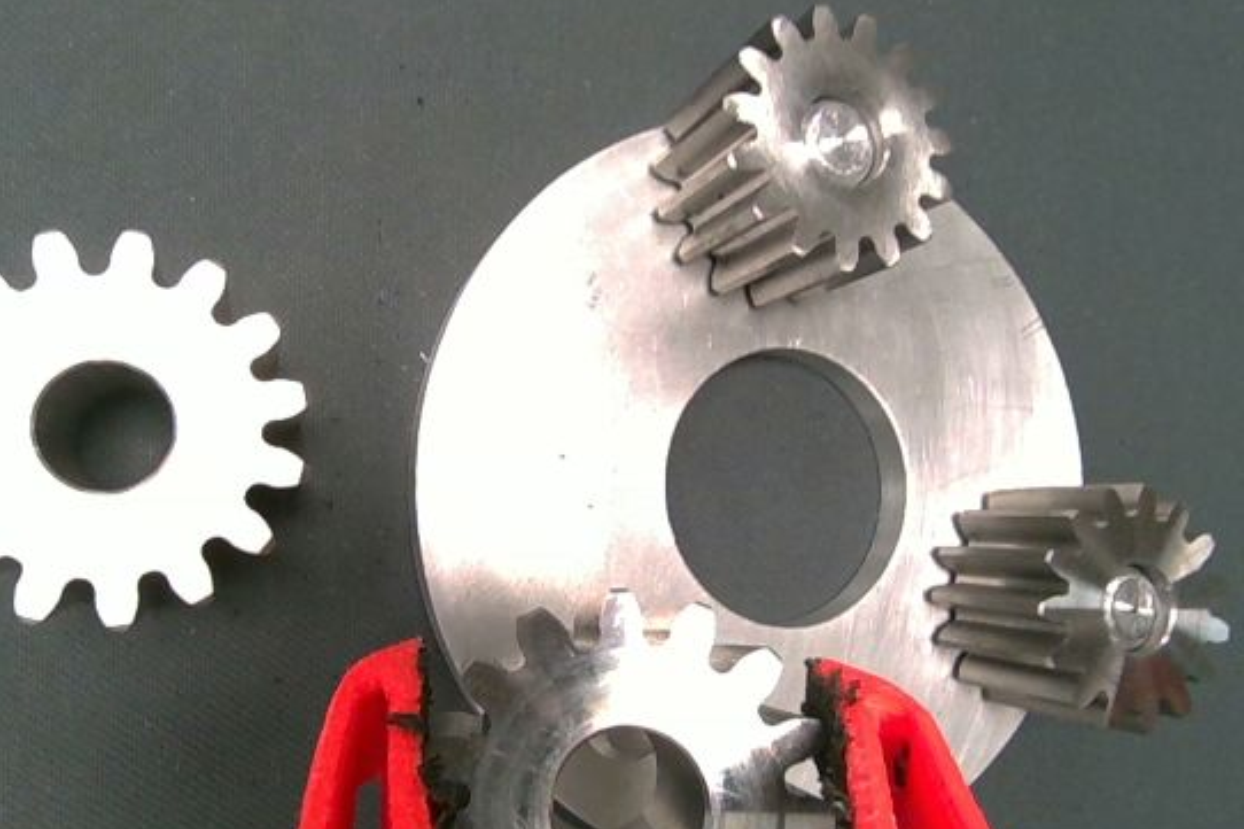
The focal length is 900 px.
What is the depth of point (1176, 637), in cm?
15.1
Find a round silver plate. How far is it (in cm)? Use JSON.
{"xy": [579, 345], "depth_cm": 15.5}
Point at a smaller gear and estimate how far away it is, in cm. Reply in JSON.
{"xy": [1077, 625], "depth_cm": 14.8}
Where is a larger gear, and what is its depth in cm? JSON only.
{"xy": [79, 322], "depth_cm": 11.3}
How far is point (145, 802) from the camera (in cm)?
14.1
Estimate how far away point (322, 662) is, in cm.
15.0
